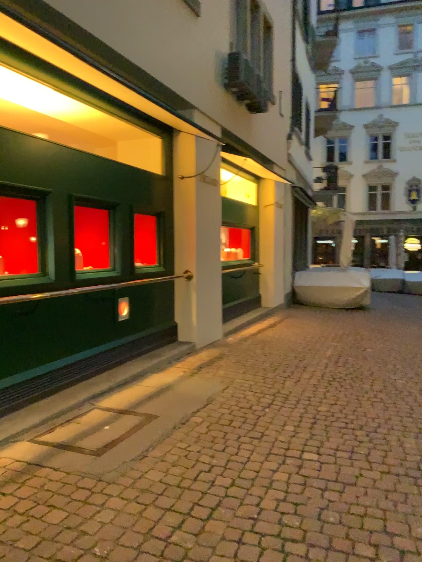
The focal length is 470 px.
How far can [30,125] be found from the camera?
12.3 feet

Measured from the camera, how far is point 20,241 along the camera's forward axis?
13.0 ft

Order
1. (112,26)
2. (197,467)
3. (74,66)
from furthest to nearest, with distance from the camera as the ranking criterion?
(112,26) > (74,66) > (197,467)

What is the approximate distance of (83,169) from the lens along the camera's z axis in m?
4.38

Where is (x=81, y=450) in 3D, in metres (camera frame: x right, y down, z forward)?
(-0.82, 1.12, 2.97)

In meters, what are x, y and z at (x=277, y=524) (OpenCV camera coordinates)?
(0.33, 1.22, 2.28)

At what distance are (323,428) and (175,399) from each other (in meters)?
1.25

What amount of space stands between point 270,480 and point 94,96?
358cm

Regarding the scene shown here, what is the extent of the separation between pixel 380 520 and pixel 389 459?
74 centimetres

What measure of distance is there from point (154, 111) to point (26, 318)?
2177 millimetres

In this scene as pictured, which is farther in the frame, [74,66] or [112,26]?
[112,26]

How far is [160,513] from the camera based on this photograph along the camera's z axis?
2.34m

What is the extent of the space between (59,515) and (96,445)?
772 mm

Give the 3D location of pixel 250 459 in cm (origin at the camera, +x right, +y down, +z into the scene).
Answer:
(26, 117, 297)

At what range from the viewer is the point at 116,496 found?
247 cm

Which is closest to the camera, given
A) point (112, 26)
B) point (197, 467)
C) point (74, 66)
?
point (197, 467)

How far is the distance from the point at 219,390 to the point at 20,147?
106 inches

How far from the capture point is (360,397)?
4.20 metres

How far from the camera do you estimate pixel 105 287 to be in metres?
4.82

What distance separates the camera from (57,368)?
4.08 m

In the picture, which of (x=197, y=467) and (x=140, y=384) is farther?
(x=140, y=384)

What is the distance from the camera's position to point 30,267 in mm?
4047
